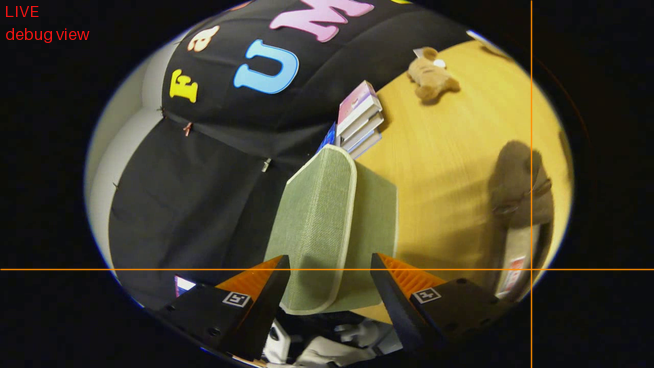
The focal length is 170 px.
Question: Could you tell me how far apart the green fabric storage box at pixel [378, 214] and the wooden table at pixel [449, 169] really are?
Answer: 15.4 cm

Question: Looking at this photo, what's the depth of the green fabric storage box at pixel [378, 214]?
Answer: 26.4 cm

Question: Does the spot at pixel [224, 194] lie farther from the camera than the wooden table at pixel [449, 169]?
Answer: Yes

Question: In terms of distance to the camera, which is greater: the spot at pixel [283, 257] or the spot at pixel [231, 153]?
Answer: The spot at pixel [231, 153]

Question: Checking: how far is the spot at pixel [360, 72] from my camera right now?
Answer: 52.7 cm

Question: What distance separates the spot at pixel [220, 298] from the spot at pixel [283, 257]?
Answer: 8.5 cm

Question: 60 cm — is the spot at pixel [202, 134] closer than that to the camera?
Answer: No

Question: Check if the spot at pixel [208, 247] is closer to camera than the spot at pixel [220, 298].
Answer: No

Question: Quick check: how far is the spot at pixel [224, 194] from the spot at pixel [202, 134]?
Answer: 58.5 cm

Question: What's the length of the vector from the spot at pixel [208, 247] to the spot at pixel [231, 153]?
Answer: 72.1 cm

